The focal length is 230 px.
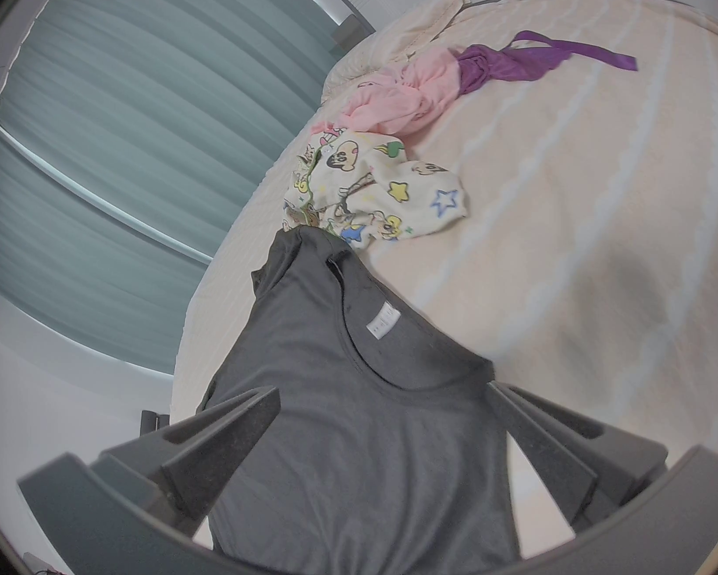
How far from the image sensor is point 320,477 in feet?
0.604

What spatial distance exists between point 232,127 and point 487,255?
159.0cm

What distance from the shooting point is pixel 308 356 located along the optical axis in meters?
0.258

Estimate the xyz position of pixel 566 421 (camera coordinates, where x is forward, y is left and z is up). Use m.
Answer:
(0.047, -0.063, -0.043)

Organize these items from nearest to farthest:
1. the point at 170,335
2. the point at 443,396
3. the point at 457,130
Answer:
the point at 443,396 → the point at 457,130 → the point at 170,335

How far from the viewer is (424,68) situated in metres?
0.251

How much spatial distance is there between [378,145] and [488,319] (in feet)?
0.753

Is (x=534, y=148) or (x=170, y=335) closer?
(x=534, y=148)

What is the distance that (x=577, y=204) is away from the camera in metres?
0.117

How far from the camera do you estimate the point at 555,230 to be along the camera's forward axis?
0.126 m

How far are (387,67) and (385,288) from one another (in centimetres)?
44.5

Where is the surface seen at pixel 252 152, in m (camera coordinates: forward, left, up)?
(1.239, 0.694, 0.843)

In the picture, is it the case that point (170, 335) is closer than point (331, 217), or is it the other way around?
point (331, 217)

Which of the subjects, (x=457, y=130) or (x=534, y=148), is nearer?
(x=534, y=148)

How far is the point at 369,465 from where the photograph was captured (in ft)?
0.517

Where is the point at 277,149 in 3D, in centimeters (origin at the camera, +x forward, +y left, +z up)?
(128.9, 54.5, 88.3)

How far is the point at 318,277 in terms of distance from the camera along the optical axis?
0.965 feet

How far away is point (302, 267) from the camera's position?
332mm

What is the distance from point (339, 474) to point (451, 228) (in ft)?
0.804

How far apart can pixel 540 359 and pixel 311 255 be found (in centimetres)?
29.3

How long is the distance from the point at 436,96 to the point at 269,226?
19.68 inches

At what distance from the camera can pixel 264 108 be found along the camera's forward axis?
1101 millimetres

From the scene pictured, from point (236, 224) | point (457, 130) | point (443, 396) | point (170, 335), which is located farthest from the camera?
point (170, 335)
